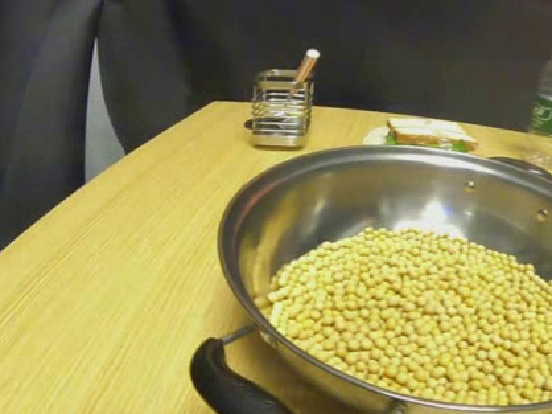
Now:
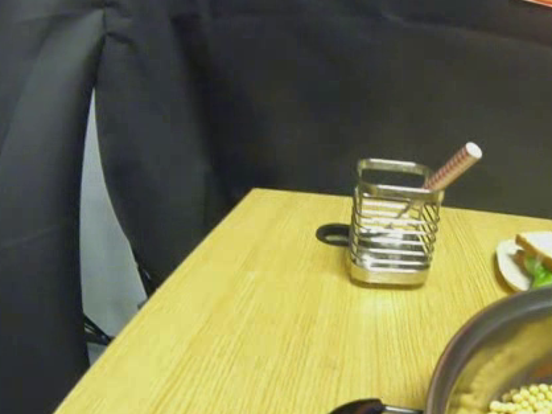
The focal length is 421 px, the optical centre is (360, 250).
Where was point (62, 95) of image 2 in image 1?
[72, 45]
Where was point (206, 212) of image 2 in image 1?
hidden
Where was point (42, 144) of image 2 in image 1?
[59, 82]
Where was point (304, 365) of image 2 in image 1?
[194, 185]
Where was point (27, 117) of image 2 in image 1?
[47, 63]
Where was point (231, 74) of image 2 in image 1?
[200, 22]
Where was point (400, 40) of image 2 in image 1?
out of view
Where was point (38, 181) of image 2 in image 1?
[56, 108]
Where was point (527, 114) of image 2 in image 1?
[431, 41]
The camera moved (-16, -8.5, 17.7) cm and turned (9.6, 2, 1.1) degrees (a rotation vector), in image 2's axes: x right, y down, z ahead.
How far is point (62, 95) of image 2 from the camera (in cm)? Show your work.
In image 1: (72, 45)
Lens distortion: too large to triangulate
Depth by eye ≈ 46.1 cm
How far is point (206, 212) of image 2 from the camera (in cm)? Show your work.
In image 1: hidden, so can't triangulate
Depth by eye ≈ 72.9 cm
